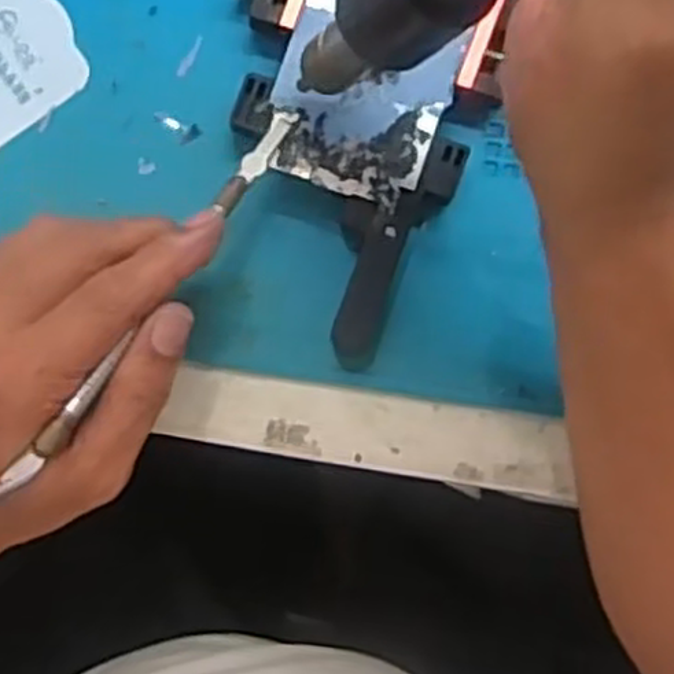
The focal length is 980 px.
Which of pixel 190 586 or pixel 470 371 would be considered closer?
pixel 470 371

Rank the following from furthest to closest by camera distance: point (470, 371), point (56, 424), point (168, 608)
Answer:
point (168, 608) → point (470, 371) → point (56, 424)

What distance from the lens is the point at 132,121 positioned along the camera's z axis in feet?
1.364

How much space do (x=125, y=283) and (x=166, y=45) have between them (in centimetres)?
13.5

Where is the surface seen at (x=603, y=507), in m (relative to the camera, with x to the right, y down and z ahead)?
(0.093, 0.060, 0.363)

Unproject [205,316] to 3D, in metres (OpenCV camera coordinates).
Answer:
(-0.055, -0.009, 0.405)

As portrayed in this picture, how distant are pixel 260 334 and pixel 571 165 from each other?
181 mm

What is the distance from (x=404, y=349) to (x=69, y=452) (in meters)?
0.147

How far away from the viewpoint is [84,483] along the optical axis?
1.144ft

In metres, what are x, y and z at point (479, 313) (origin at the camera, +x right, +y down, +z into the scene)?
(0.058, -0.010, 0.414)

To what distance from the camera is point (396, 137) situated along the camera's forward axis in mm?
397

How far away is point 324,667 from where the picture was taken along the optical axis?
1.520 ft

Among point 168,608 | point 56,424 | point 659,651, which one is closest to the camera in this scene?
point 56,424

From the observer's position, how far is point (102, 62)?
16.43 inches

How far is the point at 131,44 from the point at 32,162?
0.220 feet

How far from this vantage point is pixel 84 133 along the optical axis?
415mm

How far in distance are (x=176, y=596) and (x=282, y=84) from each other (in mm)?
301

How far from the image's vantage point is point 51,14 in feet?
1.361

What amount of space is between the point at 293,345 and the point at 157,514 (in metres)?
0.190

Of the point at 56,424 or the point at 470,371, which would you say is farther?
the point at 470,371

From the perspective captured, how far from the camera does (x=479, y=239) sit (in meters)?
0.412

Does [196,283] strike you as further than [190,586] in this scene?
No

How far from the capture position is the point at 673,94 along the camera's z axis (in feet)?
0.762
